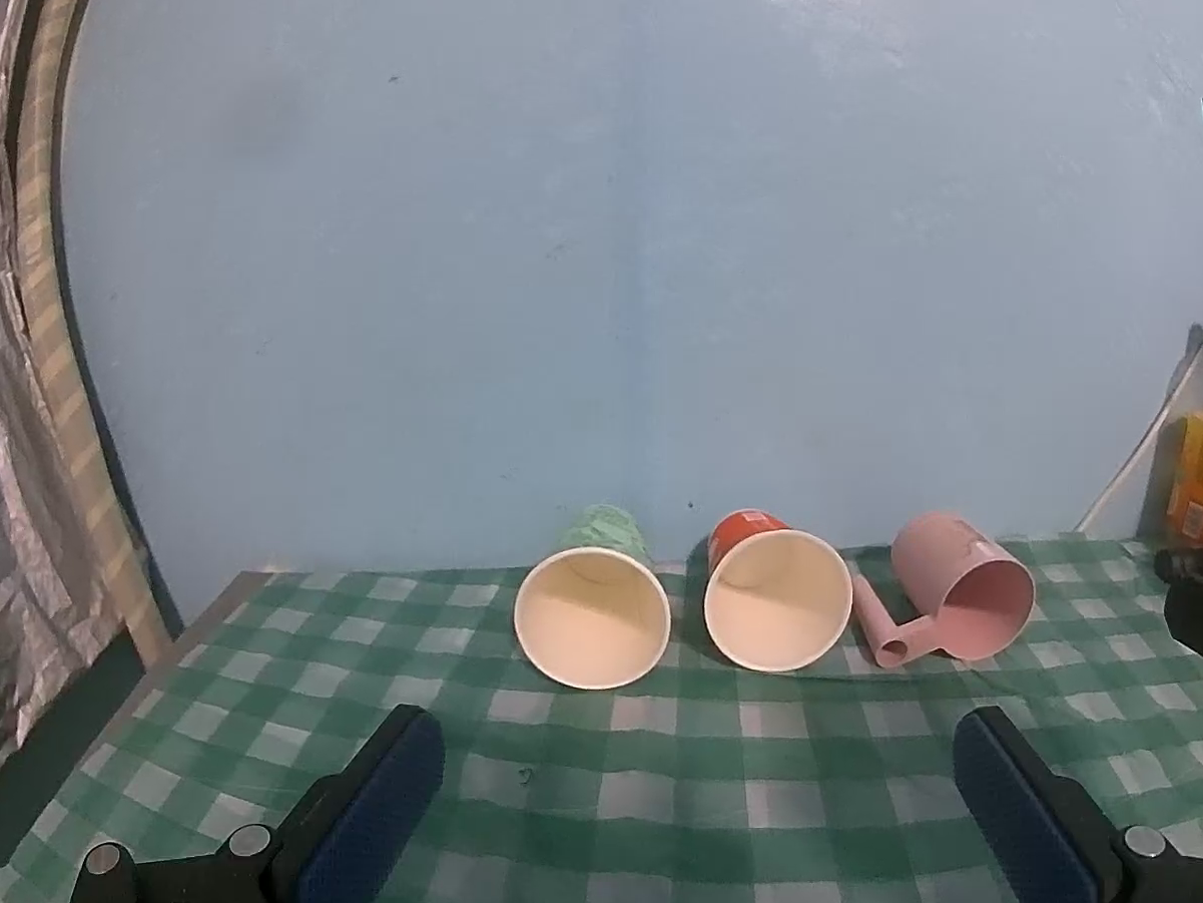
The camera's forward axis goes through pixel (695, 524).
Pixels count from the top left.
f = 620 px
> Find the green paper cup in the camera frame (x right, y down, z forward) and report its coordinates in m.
(-0.066, 0.052, 0.383)
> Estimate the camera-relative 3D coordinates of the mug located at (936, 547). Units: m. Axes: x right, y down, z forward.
(0.159, 0.012, 0.385)
